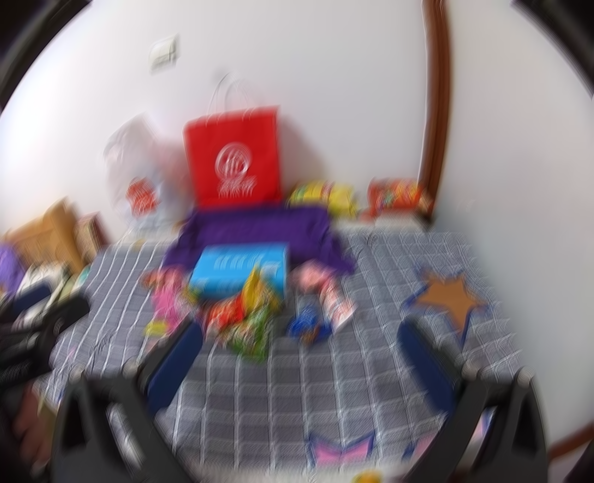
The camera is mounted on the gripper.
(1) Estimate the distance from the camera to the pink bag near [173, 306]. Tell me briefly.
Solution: 28.1 centimeters.
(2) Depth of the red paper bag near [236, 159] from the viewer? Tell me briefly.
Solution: Its depth is about 51.2 centimeters.
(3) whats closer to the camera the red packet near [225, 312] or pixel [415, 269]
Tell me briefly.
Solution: Should be the red packet near [225, 312].
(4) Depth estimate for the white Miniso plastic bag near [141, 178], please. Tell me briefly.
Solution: Estimated at 45.9 centimeters.
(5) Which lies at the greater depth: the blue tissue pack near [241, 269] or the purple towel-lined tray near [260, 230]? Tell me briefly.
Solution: The purple towel-lined tray, it's more distant.
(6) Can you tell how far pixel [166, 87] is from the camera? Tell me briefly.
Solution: Somewhere near 43.8 centimeters.
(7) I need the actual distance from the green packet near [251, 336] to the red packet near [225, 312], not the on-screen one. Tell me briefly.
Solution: Around 5.0 centimeters.
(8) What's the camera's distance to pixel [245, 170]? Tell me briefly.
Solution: The depth is 53.0 centimeters.
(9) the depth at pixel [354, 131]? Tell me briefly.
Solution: It's about 58.6 centimeters away.
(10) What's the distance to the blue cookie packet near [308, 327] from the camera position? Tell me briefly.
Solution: That's 31.2 centimeters.
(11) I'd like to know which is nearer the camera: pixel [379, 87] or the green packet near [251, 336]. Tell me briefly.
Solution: The green packet near [251, 336], I think.
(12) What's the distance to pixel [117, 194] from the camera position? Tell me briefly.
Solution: I'd say 48.4 centimeters.
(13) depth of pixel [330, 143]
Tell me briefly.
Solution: Close to 60.7 centimeters.
